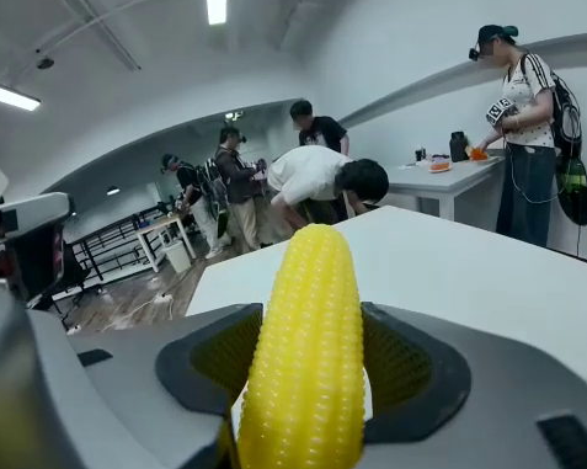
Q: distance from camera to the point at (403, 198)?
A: The point at (403, 198) sits about 208 cm away.
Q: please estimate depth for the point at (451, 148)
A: Estimated at 96 cm.
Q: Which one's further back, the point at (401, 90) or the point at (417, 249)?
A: The point at (401, 90) is farther.
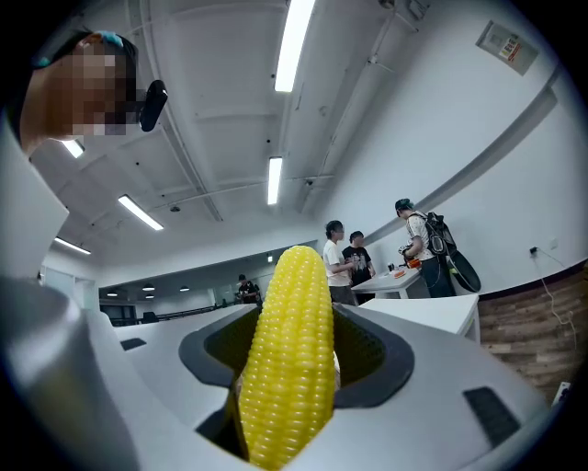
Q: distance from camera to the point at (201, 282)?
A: The point at (201, 282) sits about 482 cm away.
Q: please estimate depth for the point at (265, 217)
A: Estimated at 406 cm.
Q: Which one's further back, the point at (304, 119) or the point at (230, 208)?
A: The point at (230, 208) is farther.
